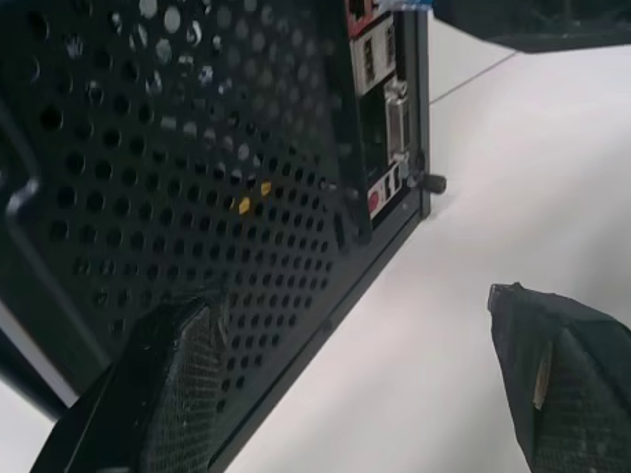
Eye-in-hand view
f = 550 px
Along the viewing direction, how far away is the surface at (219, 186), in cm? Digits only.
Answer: 15.3
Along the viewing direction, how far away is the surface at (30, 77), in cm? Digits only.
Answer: 10.0
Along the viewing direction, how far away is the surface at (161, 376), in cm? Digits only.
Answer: 6.9
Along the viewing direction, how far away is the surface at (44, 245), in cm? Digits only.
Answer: 11.0
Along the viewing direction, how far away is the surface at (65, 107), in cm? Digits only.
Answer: 10.7
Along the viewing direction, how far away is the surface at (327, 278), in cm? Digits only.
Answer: 22.3
